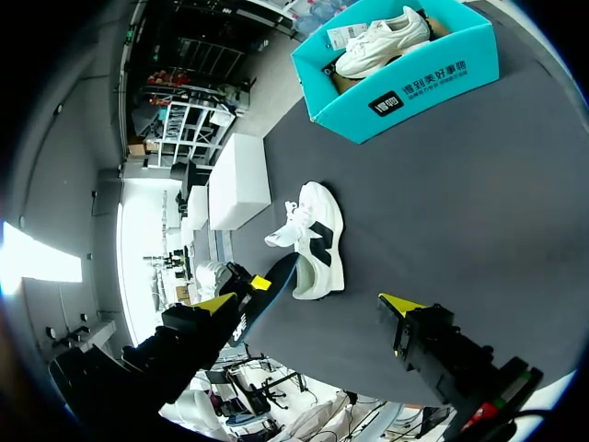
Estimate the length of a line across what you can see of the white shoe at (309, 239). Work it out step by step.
Physical size: about 24.5 cm
Edge pixels: (290, 201), (335, 290)
Size in pixels = sqrt((335 - 290)^2 + (290 - 201)^2) = 100 px
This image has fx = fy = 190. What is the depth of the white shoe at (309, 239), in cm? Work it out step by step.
Depth = focal length * physical size / size in pixels = 190 * 24.5 / 100 = 46.5 cm
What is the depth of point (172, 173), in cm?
361.5
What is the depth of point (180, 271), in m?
3.411
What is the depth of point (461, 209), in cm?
26.1
